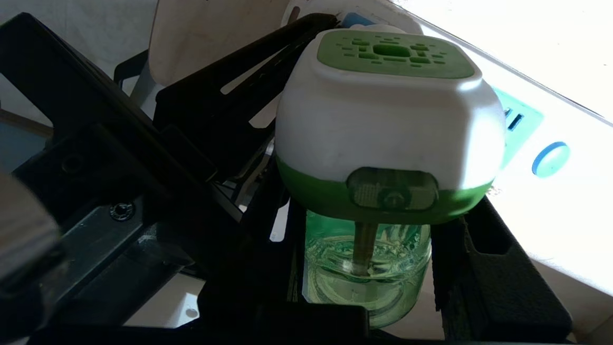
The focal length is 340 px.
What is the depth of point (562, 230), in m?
0.209
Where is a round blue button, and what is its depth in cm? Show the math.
Position in the image: (552, 158)
Opposite edges: (535, 175), (566, 144)
Apparent size = √((566 − 535)² + (175 − 144)²) = 44 px
True size ≈ 2.1 cm
Distance = focal length × true size / apparent size = 340 × 2.1 / 44 = 16.2 cm
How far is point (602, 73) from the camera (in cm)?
16.4
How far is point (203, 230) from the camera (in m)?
0.112
